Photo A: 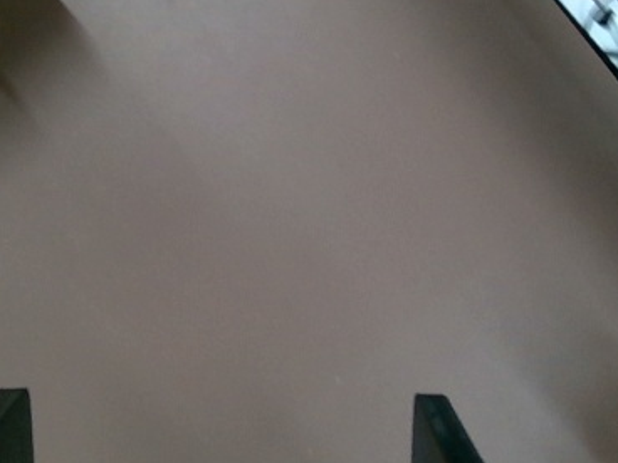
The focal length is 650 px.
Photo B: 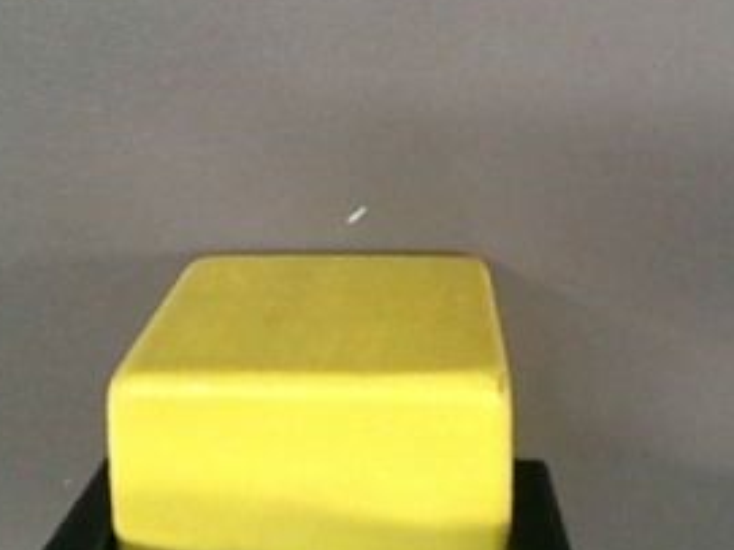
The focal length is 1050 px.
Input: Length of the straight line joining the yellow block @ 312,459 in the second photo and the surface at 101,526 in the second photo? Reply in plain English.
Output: Approximately 1.2 inches.
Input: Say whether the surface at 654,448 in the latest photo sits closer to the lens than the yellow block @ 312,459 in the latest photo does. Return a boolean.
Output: false
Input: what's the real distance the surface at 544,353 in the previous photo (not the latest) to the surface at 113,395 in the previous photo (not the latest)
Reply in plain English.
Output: 17.1 inches or so.
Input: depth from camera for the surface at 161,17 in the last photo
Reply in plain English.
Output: 6.5 inches, roughly.
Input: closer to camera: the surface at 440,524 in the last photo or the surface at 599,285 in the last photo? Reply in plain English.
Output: the surface at 440,524 in the last photo
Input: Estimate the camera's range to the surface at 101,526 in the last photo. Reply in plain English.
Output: The depth is 5.6 inches.
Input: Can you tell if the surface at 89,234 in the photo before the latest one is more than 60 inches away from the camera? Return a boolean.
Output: false
